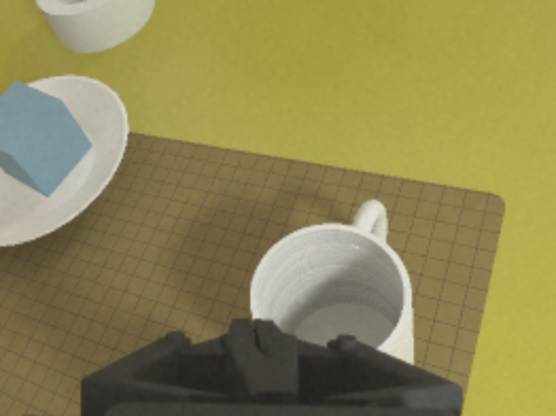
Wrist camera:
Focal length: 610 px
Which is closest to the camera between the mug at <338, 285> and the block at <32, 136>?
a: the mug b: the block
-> a
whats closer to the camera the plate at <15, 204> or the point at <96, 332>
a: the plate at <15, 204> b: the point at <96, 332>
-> b
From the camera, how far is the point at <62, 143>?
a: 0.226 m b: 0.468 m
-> b
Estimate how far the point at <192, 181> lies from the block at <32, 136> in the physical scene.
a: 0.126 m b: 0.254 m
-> a
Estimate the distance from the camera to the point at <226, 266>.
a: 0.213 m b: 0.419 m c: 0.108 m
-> b
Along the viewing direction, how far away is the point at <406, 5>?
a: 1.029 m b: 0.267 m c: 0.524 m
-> c
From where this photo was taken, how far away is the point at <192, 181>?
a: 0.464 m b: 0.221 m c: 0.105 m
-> a
